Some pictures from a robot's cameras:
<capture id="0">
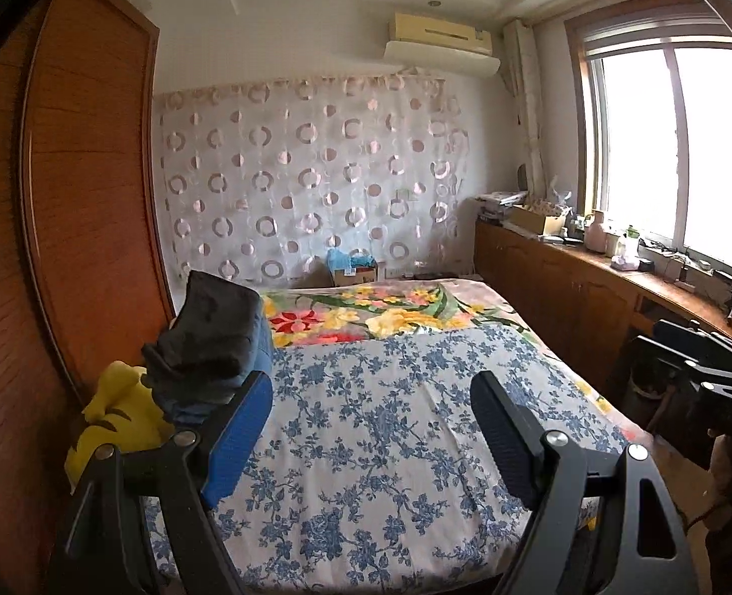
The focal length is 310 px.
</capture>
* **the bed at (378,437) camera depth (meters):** 0.38
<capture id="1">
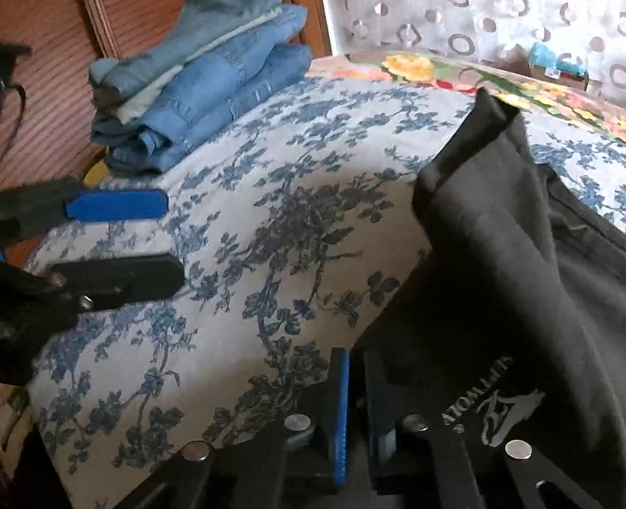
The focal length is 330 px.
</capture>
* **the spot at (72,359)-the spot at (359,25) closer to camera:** spot at (72,359)
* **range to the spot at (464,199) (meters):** 0.11
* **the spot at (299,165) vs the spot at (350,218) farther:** spot at (299,165)
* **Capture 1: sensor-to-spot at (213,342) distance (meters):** 0.14
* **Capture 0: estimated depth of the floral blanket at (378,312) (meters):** 1.31
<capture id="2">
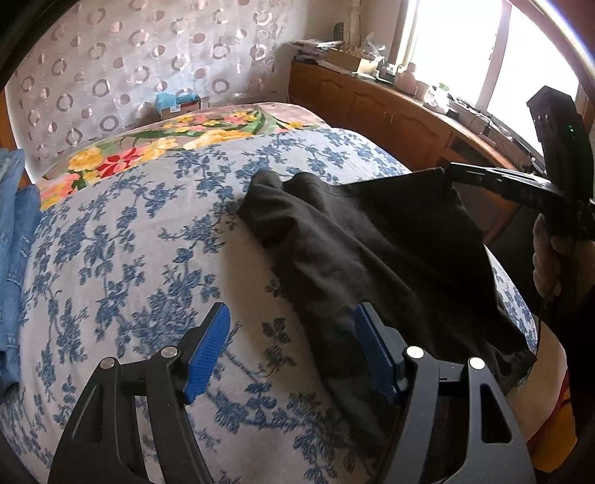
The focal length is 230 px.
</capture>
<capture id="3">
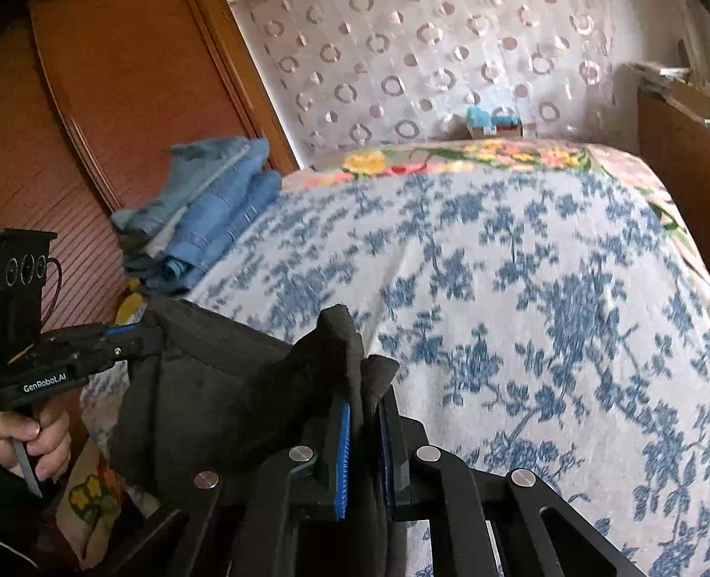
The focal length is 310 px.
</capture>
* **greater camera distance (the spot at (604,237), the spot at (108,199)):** spot at (108,199)
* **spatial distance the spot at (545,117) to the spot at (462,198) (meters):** 1.72
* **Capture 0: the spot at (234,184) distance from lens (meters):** 1.83
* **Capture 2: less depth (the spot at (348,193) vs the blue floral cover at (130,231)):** blue floral cover at (130,231)
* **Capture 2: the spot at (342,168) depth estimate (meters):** 0.27
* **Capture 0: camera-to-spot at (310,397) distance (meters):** 0.45
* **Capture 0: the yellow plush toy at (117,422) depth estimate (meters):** 0.43
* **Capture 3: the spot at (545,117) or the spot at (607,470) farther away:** spot at (545,117)
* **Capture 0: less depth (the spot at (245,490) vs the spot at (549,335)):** spot at (245,490)
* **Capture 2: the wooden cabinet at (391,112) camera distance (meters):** 1.10
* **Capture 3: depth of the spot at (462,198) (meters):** 0.36
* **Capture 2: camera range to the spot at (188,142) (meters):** 0.77
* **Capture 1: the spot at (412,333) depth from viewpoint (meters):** 0.12
